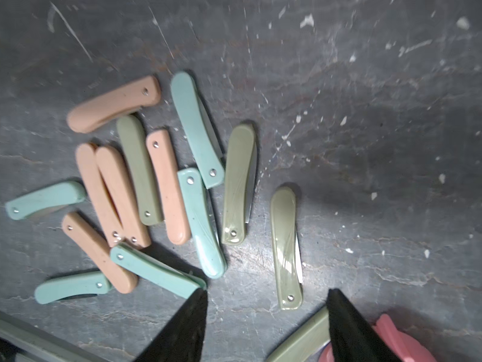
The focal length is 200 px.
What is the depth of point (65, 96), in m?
0.210
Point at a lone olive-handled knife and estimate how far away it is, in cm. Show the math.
Location: (284, 248)
Endpoints: (281, 187), (291, 309)
Size in the image = √((291 − 281)² + (309 − 187)²) = 122 px
Real size ≈ 10.5 cm
Depth = focal length × real size / size in the image = 200 × 10.5 / 122 = 17.2 cm
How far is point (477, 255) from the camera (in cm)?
15.8
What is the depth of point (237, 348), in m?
0.198
